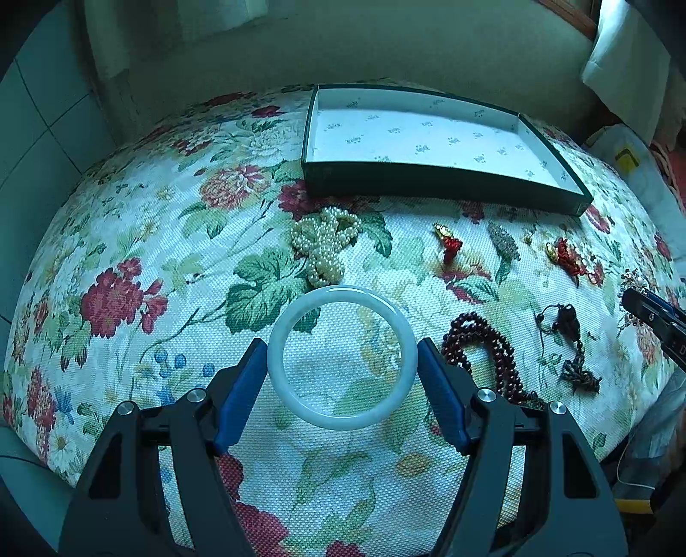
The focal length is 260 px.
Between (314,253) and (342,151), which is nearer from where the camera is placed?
(314,253)

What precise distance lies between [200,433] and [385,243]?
16.6 cm

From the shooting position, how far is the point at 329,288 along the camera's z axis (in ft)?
0.42

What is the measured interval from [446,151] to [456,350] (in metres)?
0.23

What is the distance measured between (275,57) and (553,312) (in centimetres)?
62.0

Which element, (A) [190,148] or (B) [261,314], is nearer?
(B) [261,314]

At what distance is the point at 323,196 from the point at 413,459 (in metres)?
0.20

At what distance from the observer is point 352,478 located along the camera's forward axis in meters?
0.11

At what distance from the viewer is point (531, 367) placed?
0.14 meters

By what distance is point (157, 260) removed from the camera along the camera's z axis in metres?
0.18

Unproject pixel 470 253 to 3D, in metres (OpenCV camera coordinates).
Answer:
(0.100, -0.018, 0.188)

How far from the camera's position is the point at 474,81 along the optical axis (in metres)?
0.45

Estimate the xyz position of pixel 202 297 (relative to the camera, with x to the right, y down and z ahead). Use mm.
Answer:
(-97, 15, 165)

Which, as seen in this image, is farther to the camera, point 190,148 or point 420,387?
point 190,148

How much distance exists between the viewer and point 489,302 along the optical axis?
16.6 cm

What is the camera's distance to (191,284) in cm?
17.0

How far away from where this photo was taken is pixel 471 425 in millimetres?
62
